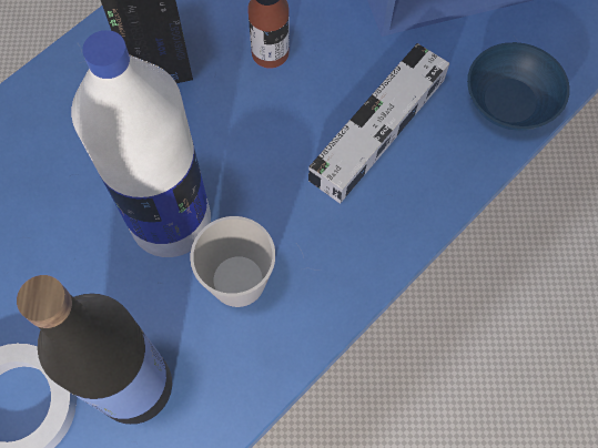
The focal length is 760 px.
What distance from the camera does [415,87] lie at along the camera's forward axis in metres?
0.83

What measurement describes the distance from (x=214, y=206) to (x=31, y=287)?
36.3 centimetres

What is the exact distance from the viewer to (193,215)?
0.73 m

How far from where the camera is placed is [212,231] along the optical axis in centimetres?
73.4

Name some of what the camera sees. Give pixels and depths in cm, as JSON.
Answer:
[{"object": "bowl", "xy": [518, 85], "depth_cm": 87.3}, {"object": "bottle", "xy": [141, 145], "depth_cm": 57.7}, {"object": "box", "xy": [143, 11], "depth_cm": 74.8}]

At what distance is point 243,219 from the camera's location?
2.390ft

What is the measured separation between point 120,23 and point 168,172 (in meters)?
0.21

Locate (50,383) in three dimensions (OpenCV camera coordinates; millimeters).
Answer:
(-239, 153, 720)

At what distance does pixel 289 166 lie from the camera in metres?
0.84

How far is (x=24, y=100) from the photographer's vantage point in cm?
86.6

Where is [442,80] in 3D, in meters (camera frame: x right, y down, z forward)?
(0.163, -0.164, 0.868)

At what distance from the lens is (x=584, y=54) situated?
2.934 ft

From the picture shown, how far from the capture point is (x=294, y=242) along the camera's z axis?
803mm

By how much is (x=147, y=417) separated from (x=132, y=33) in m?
0.39

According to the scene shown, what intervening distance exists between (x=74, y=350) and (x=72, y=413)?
0.23 meters
